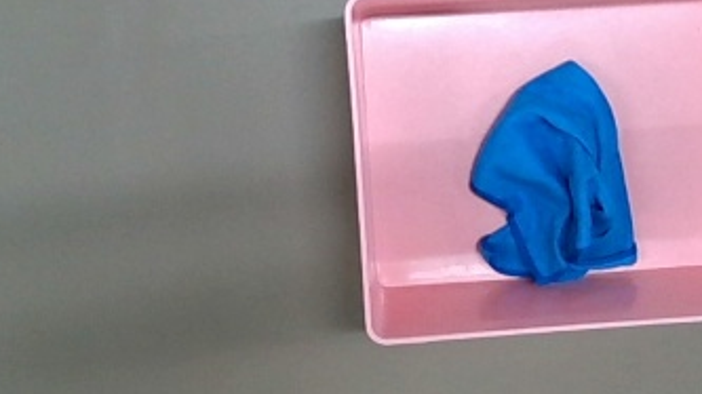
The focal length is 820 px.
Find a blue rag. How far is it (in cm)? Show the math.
Position in the image: (555, 173)
Edge pixels: (530, 80), (563, 280)
Apparent size = sqrt((563 - 530)^2 + (280 - 80)^2) = 203 px
Real size: about 15.7 cm
Distance = focal length * real size / apparent size = 820 * 15.7 / 203 = 63.4 cm
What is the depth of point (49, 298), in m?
0.658
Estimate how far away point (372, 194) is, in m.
0.653
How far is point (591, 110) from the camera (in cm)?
61.9
